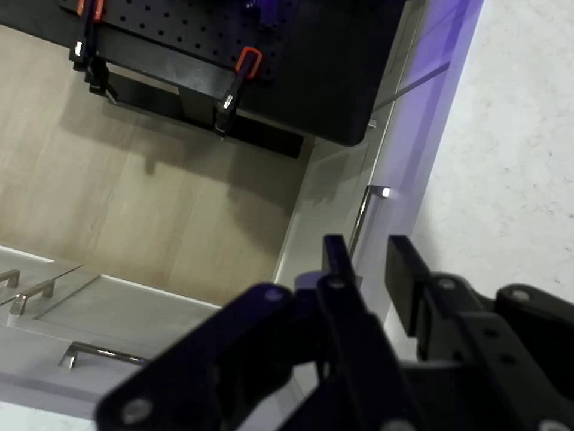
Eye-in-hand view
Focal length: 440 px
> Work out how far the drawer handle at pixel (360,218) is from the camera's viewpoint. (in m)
~0.628 m
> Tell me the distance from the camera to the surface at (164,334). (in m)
~0.806 m
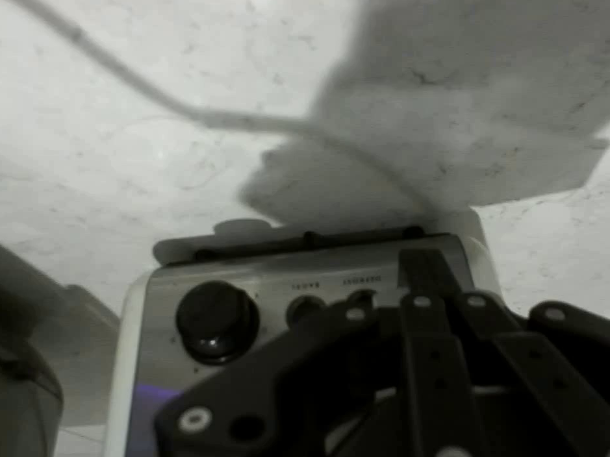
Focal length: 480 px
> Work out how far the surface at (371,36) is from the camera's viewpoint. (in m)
~0.138 m
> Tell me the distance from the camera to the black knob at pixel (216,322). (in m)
~0.174 m
